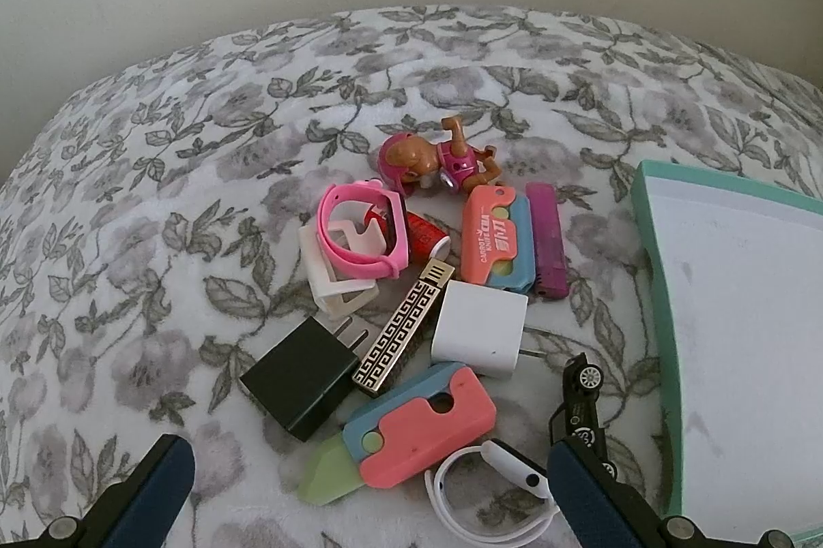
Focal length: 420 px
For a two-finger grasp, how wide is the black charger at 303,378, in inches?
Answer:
1.7 inches
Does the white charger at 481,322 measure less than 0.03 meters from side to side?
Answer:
No
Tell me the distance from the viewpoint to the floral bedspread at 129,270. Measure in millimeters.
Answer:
300 millimeters
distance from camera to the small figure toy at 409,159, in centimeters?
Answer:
24.1 centimeters
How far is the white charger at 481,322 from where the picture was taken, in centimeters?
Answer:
19.6 centimeters
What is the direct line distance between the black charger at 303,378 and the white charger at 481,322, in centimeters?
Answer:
9.1 centimeters
